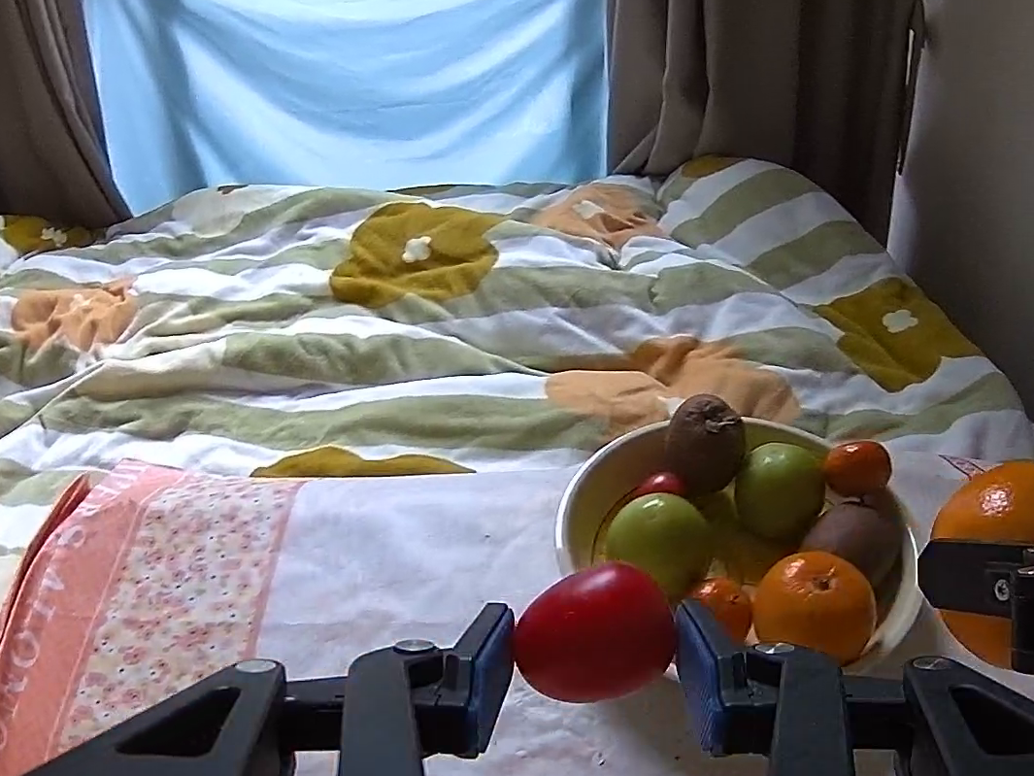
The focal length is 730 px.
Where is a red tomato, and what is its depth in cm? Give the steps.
Location: (599, 633)
Endpoints: (522, 672), (666, 600)
Size in pixels = √((666 - 522)² + (672 - 600)²) = 161 px
Physical size ≈ 3.3 cm
Depth = focal length · physical size / size in pixels = 730 · 3.3 / 161 = 15.0 cm
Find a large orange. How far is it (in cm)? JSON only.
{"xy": [815, 598], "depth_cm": 30.8}
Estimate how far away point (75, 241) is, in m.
1.181
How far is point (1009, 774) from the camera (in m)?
0.065
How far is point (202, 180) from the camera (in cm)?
138.5
